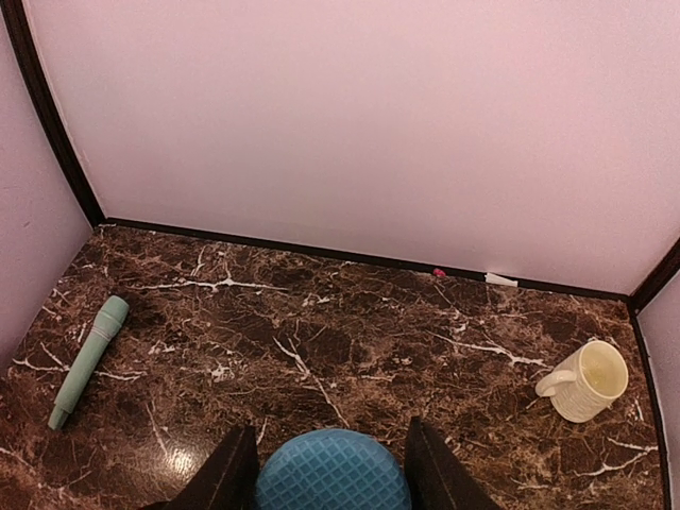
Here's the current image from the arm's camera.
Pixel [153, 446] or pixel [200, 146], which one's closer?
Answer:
pixel [153, 446]
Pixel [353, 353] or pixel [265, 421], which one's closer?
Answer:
pixel [265, 421]
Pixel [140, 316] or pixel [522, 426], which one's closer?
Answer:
pixel [522, 426]
